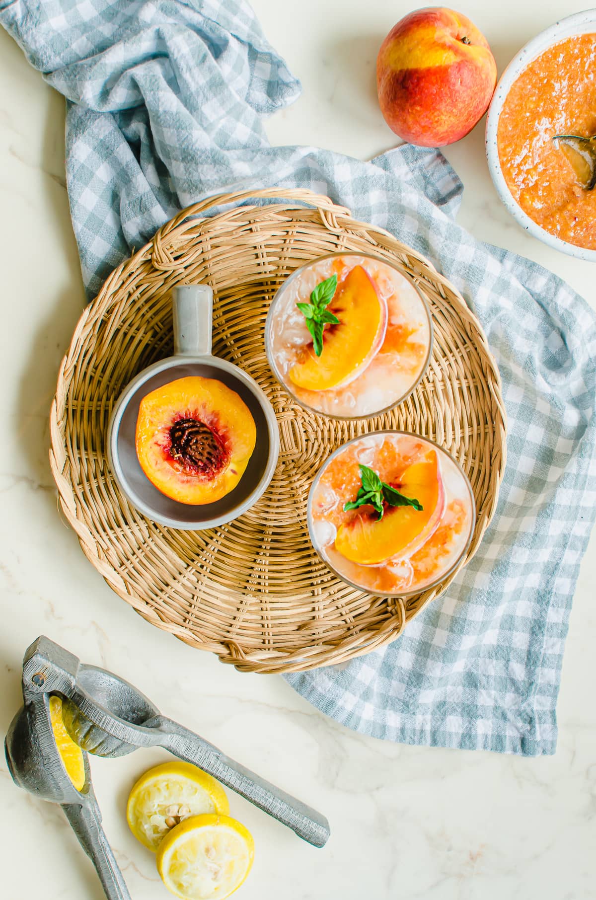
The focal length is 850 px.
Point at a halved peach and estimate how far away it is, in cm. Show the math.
Position in the image: (194, 439)
Edge pixels: (189, 377), (199, 505)
Apparent size = sqrt((199 - 189)**2 + (505 - 377)**2) = 128 px
True size ~ 6.8 cm
Depth = focal length * true size / apparent size = 850 * 6.8 / 128 = 45.2 cm
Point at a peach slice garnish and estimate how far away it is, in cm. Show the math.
Position in the image: (345, 336)
Edge pixels: (315, 390), (374, 284)
Apparent size = sqrt((374 - 315)**2 + (390 - 284)**2) = 121 px
True size ~ 6.3 cm
Depth = focal length * true size / apparent size = 850 * 6.3 / 121 = 44.3 cm
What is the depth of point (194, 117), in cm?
48.1
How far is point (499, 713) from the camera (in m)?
0.539
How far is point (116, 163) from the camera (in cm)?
49.0
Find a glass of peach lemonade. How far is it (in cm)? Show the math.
Position in the image: (391, 514)
Edge pixels: (313, 482), (468, 545)
Apparent size = sqrt((468 - 313)**2 + (545 - 482)**2) = 167 px
True size ~ 9.1 cm
Depth = focal length * true size / apparent size = 850 * 9.1 / 167 = 46.3 cm
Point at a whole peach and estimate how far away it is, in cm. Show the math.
Position in the image: (434, 76)
Edge pixels: (427, 145), (441, 8)
Apparent size = sqrt((441 - 427)**2 + (145 - 8)**2) = 138 px
True size ~ 7.7 cm
Depth = focal length * true size / apparent size = 850 * 7.7 / 138 = 47.4 cm
